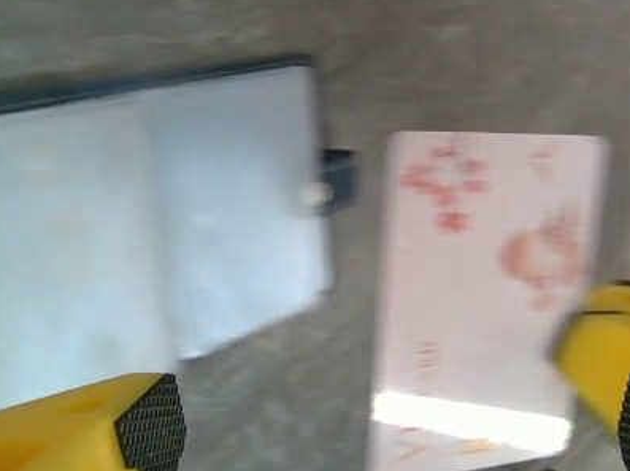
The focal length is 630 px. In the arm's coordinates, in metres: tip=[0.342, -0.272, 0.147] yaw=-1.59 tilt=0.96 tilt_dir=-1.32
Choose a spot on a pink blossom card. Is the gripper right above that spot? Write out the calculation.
Pink blossom card: pixel (489, 240)
Spot straight below the gripper: (28, 242)
Gap right in the image ~ 0.056 m
Gap up in the image ~ 0.006 m
Image right, in the arm's axes = (cos(yaw), sin(yaw)) = (cos(-1.59), sin(-1.59)) = (-0.019, -1.000)
Image up, in the arm's axes = (-sin(yaw), cos(yaw)) = (1.000, -0.019)
Move = gap right * image right + gap up * image up = 0.056 * (-0.019, -1.000) + 0.006 * (1.000, -0.019) = (0.005, -0.056) m
Target = tip + move = (0.342, -0.272) + (0.005, -0.056) = (0.347, -0.328) m
Length of the move = sqrt(0.005**2 + (-0.056)**2) = 0.056 m
Lined up (within 0.02 m)? 0.056 >= 0.02, so no
